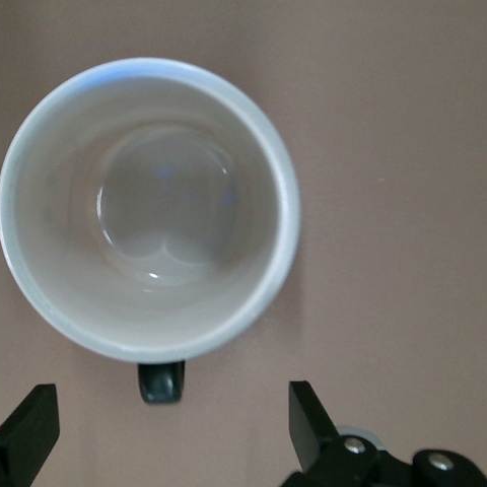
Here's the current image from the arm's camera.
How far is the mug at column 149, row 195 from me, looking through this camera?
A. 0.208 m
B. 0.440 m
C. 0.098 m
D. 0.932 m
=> A
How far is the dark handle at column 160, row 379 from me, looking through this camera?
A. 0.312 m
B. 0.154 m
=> B
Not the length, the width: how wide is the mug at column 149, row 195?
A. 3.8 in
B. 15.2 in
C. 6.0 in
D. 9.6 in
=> A
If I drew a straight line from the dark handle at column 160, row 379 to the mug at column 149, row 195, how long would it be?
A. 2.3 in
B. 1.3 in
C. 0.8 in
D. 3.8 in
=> D
